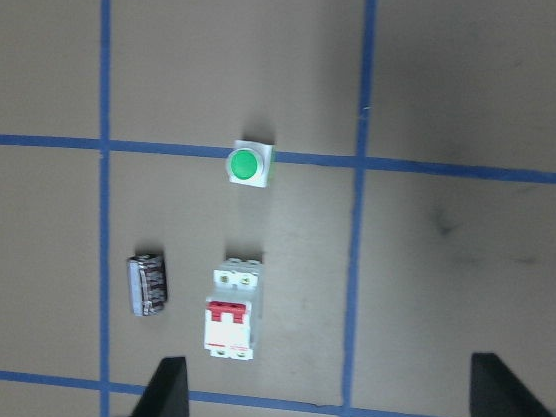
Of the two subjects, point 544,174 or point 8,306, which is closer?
point 544,174

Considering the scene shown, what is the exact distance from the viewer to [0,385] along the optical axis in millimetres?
496

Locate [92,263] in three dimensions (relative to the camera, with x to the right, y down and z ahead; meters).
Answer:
(-0.184, 0.054, 0.466)

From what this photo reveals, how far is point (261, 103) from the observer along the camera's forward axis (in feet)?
1.400

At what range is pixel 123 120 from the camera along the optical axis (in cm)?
44.3

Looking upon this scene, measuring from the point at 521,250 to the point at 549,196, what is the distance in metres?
0.054

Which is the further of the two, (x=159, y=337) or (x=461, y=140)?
(x=159, y=337)

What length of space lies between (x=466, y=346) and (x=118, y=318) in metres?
0.339

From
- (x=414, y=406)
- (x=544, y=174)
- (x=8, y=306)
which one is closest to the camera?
(x=544, y=174)

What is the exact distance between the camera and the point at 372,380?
449mm

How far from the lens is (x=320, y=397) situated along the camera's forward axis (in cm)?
45.7

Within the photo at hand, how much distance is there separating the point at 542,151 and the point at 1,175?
1.685 ft

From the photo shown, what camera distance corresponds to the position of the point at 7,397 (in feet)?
1.631

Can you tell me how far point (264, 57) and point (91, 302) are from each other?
29.5 cm

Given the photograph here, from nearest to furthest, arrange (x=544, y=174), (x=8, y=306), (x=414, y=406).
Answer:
(x=544, y=174) < (x=414, y=406) < (x=8, y=306)

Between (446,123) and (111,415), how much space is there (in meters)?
0.441

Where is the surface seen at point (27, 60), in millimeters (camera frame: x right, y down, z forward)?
(-241, -142, 446)

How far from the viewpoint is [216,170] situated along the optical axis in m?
0.440

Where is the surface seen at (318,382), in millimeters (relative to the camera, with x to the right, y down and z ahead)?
(40, 170, 455)

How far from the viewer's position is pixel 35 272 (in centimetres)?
47.4

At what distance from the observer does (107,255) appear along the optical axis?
1.519 feet

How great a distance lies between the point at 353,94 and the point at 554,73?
176mm

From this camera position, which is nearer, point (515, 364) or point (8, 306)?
point (515, 364)
